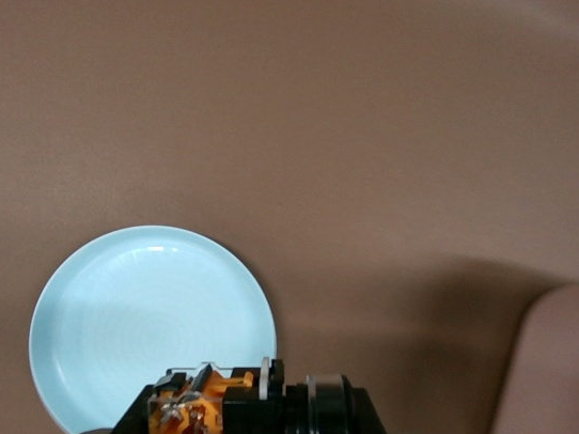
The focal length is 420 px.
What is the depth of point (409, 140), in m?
0.345
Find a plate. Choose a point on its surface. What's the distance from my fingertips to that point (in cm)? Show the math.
Where the fingertips would meet: pixel (255, 417), depth ≈ 16.4 cm
Plate: pixel (151, 299), depth ≈ 32.9 cm
Forward = object depth - fingertip depth = 32.9 - 16.4 = 16.5 cm
Right of the fingertips ≈ -9.3 cm
Down from the fingertips ≈ -3.2 cm
Straight-line distance = sqrt(forward^2 + right^2 + down^2) = sqrt(16.5^2 + (-9.3)^2 + (-3.2)^2) = 19.2 cm
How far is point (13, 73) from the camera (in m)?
0.314
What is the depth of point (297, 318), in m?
0.346
